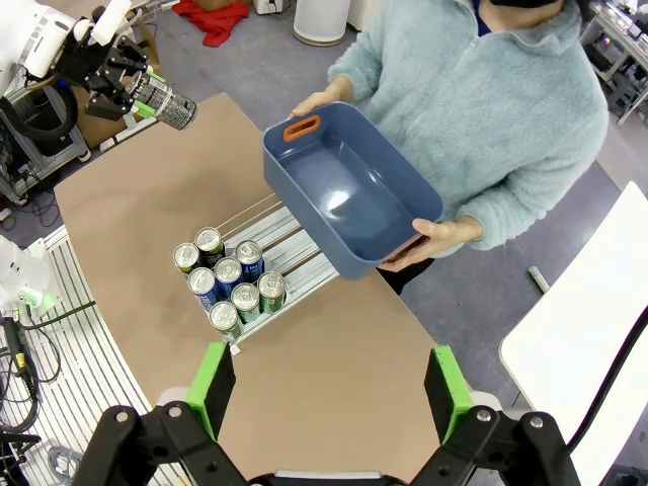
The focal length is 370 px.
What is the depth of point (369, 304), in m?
0.813
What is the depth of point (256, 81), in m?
2.218
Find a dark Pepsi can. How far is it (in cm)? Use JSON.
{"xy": [228, 272], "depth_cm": 65.8}
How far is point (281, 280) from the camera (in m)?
0.666
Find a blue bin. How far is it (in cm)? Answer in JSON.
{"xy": [349, 187], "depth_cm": 67.0}
